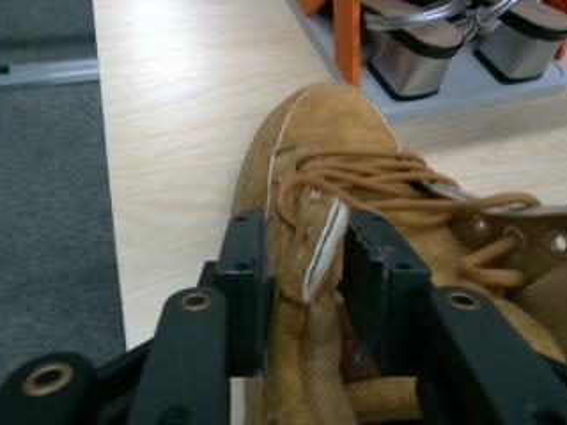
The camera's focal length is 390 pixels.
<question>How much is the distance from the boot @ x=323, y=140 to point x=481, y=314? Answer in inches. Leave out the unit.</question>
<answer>5.5</answer>
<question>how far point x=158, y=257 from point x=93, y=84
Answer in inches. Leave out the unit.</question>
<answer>44.4</answer>
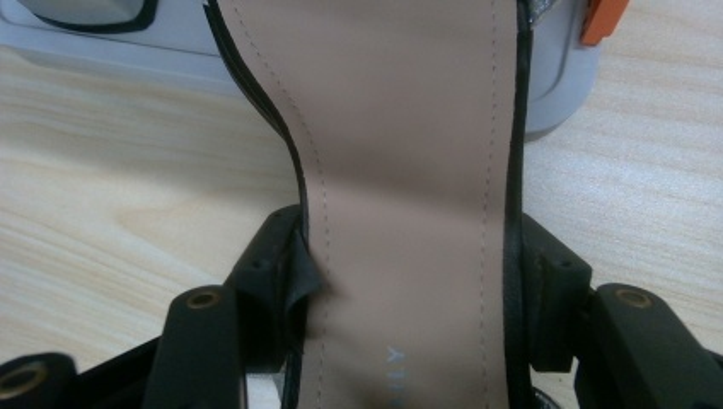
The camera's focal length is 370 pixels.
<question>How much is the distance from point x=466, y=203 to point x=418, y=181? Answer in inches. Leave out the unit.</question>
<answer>0.4</answer>
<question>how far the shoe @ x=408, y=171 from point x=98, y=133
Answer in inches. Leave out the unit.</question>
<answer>5.5</answer>
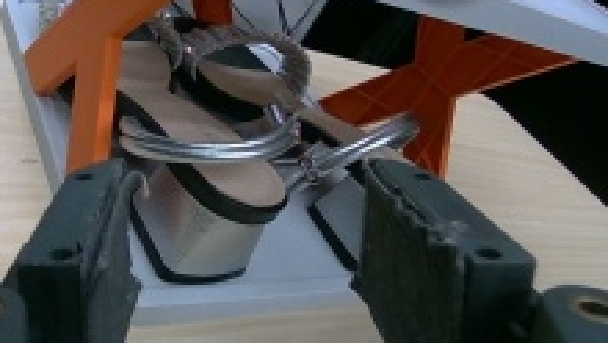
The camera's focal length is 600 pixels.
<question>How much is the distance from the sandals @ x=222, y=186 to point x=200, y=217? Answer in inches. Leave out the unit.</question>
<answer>0.7</answer>
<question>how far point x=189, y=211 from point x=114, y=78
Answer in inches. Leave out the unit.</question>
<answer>2.6</answer>
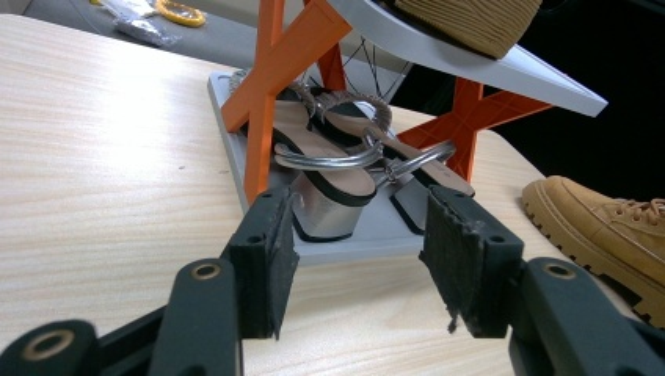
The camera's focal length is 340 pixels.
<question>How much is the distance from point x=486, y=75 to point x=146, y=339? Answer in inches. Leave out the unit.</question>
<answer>7.3</answer>
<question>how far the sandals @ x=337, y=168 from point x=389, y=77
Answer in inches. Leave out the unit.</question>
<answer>68.6</answer>
